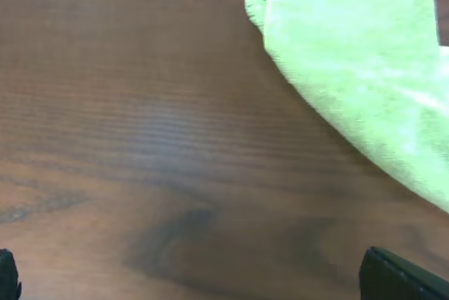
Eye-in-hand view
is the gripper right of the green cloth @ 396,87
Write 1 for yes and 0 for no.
0
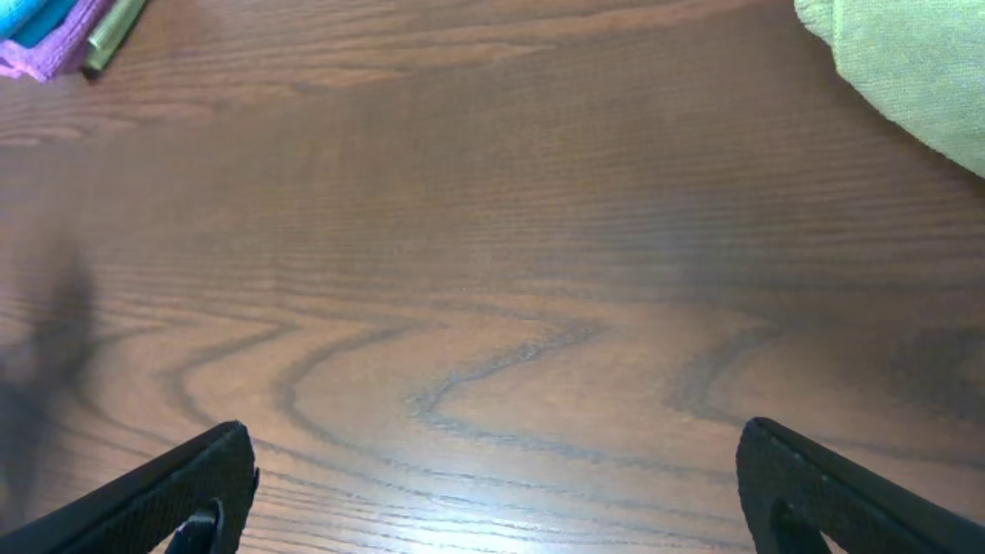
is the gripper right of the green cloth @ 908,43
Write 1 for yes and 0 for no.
0
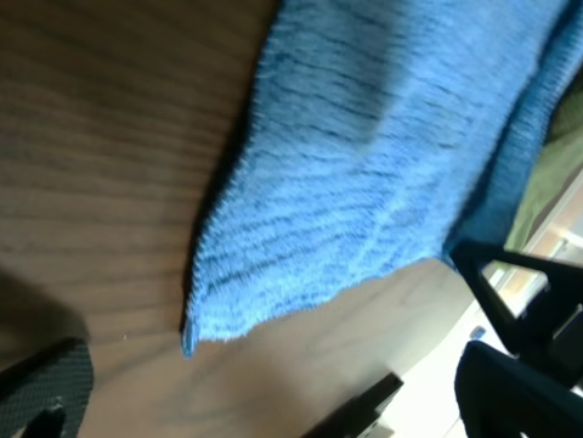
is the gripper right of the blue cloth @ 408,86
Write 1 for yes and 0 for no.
0
